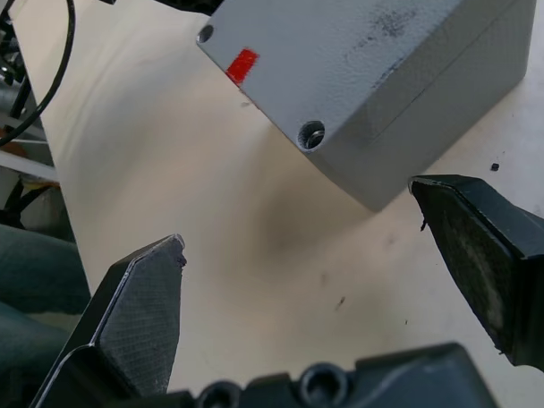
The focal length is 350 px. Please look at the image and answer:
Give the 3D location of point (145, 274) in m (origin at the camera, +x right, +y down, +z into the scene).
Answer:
(-0.031, 0.017, 0.084)

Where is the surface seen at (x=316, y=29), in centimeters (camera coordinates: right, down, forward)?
(1.4, -5.4, 10.8)

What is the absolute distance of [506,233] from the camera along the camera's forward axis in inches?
2.56

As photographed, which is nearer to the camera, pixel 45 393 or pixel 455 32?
pixel 45 393

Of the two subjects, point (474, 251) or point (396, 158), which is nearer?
point (474, 251)

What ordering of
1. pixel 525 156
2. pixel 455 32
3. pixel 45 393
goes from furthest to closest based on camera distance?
pixel 525 156 → pixel 455 32 → pixel 45 393

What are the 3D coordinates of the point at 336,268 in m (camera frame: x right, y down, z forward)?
(0.027, 0.027, 0.144)

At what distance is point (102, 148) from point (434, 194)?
0.913 feet

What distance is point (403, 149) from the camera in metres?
0.122

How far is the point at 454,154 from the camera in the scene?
0.139 metres

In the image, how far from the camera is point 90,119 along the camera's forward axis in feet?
1.049

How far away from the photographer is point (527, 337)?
0.216 feet

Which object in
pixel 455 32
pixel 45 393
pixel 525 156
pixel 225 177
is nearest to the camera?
pixel 45 393

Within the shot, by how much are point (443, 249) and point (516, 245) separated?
2.9 cm

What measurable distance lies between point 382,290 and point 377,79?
0.079 m

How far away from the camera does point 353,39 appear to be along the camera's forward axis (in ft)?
0.325

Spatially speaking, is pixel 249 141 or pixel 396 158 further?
pixel 249 141

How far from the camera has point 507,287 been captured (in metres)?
0.065

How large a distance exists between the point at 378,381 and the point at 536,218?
0.045 m

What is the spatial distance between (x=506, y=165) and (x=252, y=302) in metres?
0.117

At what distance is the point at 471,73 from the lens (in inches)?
4.38

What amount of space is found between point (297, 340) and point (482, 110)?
0.117 meters

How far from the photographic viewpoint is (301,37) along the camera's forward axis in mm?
111
